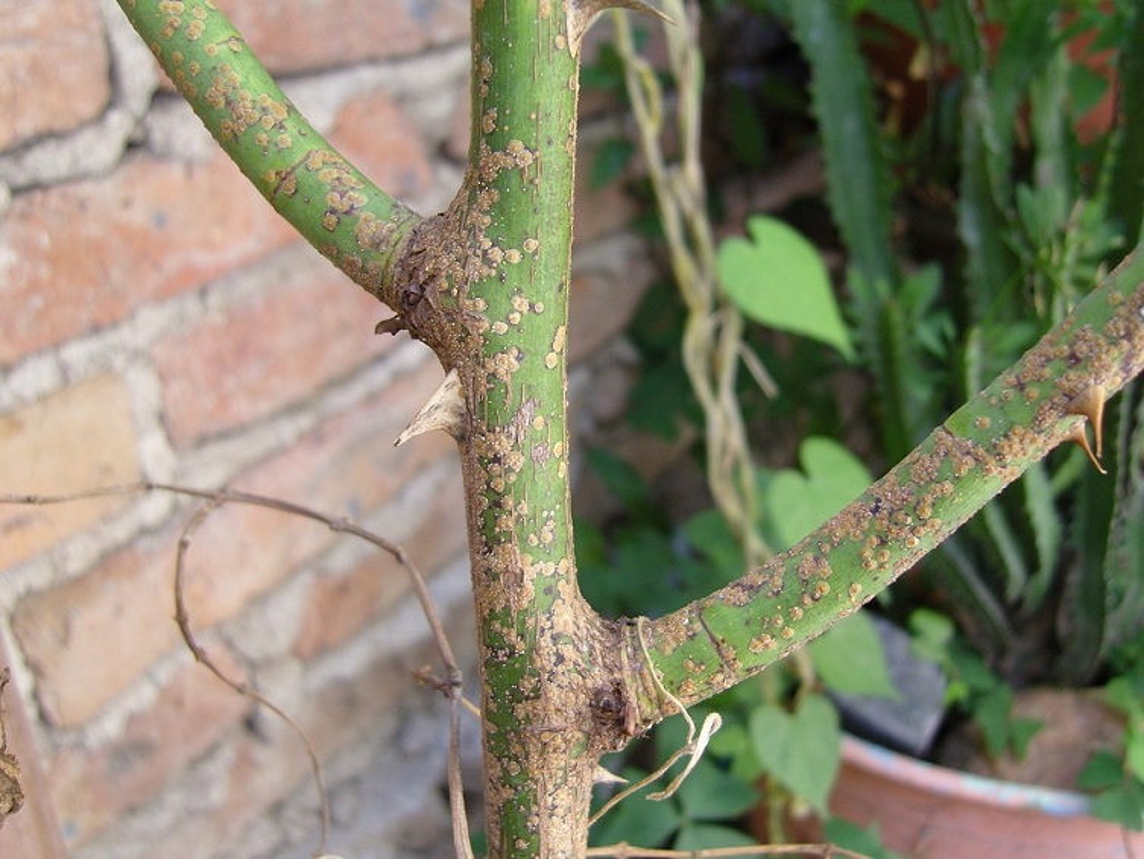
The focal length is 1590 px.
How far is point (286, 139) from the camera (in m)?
0.325
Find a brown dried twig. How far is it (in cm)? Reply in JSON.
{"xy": [726, 850], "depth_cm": 37.9}
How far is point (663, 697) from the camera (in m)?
0.327
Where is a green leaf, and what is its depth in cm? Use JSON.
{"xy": [781, 283], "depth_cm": 53.1}
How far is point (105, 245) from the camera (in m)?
0.455
